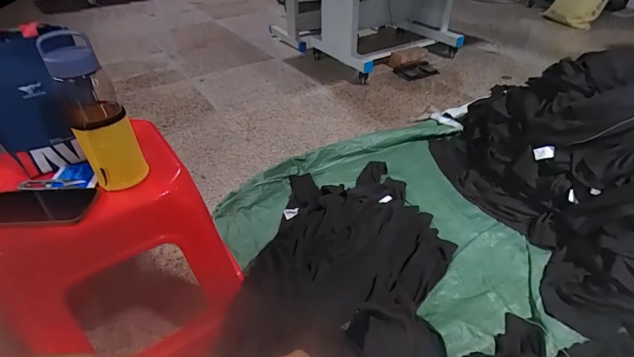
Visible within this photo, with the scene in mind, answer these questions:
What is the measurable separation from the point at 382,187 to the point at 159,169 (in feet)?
2.728

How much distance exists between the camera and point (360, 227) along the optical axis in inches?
35.88

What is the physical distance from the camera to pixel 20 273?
506 mm

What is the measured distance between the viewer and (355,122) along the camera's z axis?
1.650 metres

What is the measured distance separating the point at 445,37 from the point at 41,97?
7.042 feet

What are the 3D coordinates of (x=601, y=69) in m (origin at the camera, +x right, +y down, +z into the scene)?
(0.853, -0.327, 1.041)

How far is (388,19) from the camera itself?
2.229 metres

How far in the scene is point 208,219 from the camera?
61.6 cm

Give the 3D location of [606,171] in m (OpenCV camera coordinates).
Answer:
(0.794, -0.019, 0.953)

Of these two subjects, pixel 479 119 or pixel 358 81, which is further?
pixel 358 81

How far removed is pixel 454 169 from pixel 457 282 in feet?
1.782

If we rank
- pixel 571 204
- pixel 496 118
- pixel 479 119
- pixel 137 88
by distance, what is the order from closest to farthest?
pixel 571 204, pixel 496 118, pixel 479 119, pixel 137 88

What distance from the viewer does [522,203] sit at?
1.109 m

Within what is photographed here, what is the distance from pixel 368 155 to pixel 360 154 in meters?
0.035

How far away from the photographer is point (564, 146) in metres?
1.027

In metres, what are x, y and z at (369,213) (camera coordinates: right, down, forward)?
(0.143, 0.095, 0.952)

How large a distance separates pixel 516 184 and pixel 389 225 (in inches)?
19.83

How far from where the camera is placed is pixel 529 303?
903mm

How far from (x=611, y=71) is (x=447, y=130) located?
1.891 feet

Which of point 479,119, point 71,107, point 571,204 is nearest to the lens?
point 71,107

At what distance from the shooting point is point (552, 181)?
1050 mm

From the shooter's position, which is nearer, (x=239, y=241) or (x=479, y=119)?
(x=239, y=241)

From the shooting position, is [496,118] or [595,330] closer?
[595,330]
